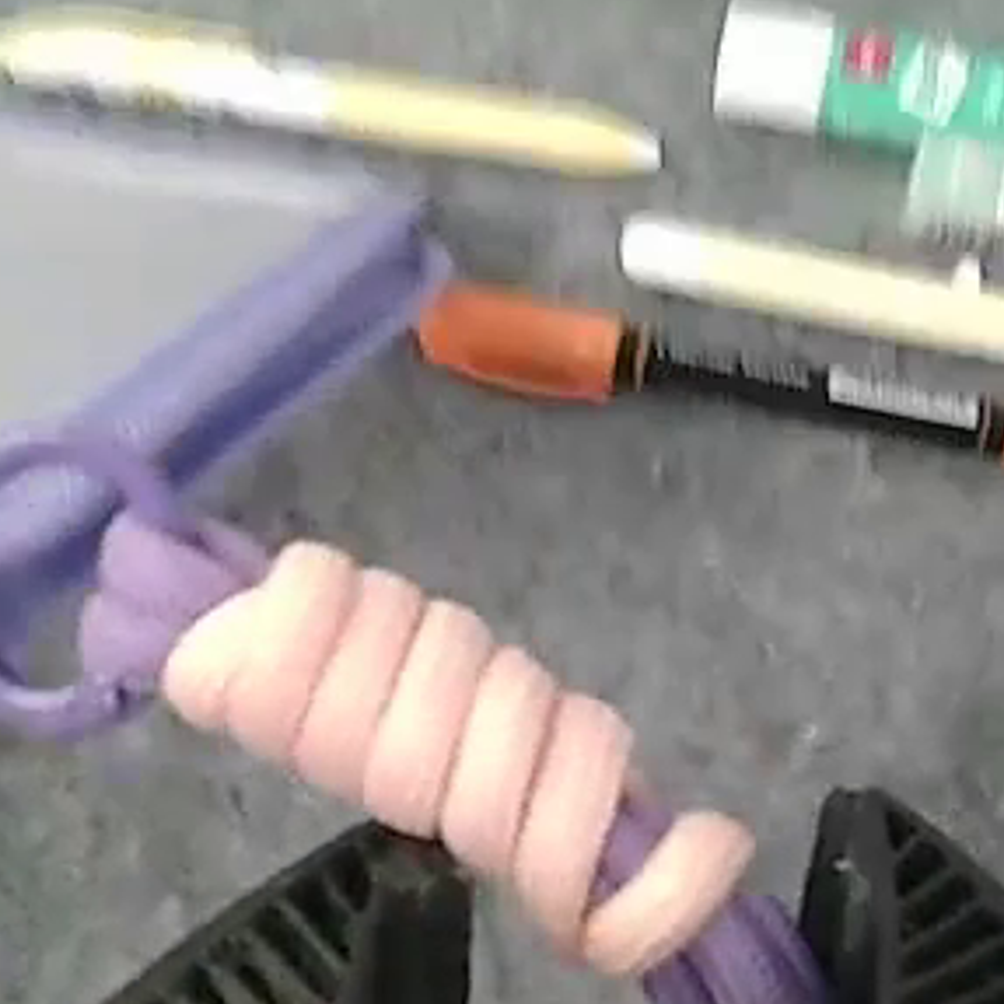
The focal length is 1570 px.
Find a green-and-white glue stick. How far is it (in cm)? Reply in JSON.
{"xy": [802, 71], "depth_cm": 30.1}
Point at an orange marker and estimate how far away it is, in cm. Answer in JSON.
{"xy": [529, 344], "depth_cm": 29.9}
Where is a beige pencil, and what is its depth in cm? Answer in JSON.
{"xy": [110, 54], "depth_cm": 33.1}
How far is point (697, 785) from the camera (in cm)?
28.3
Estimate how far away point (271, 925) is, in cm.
11.2
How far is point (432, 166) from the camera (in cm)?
32.0
